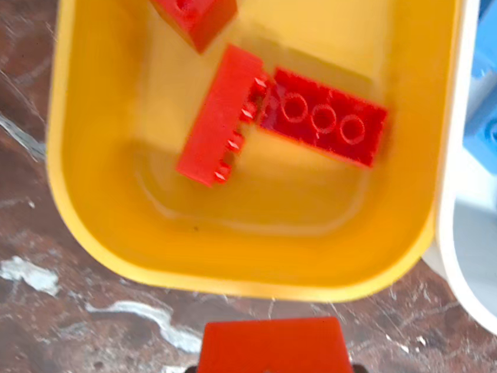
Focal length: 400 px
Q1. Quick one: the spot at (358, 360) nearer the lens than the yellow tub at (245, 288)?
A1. no

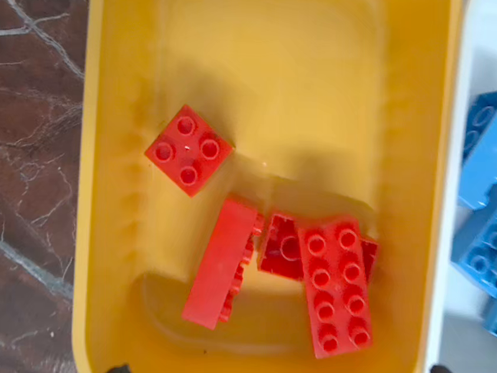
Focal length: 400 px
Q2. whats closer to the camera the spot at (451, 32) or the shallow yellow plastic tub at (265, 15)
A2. The spot at (451, 32), I think.

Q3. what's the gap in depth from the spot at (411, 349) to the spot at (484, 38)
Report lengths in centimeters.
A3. The gap is 3.7 cm.

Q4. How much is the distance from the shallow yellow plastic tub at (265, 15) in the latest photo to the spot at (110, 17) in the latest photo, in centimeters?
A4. Around 9.2 cm, point to point.

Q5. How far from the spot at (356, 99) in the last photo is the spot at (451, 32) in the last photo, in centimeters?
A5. About 7.1 cm.

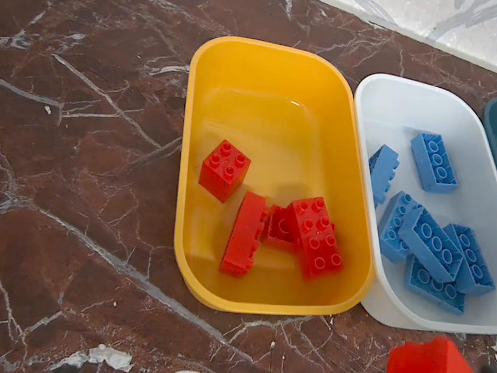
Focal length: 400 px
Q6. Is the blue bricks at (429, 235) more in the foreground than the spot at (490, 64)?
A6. yes

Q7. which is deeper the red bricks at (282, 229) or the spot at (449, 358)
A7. I'd go with the red bricks at (282, 229).

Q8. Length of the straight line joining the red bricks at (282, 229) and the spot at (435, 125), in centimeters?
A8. My estimate is 24.0 cm.

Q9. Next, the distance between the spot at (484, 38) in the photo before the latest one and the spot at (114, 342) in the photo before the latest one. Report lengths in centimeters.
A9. Somewhere around 26.3 cm.

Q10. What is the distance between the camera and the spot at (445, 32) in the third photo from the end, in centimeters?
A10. Estimated at 16.2 cm.

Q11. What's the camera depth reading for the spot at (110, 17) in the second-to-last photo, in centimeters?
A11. 17.7 cm, roughly.

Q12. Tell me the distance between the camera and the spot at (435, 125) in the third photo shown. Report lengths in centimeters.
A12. It's 46.1 cm away.

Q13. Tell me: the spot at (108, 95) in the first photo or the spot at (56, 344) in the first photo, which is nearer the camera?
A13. The spot at (108, 95) in the first photo sits closer.

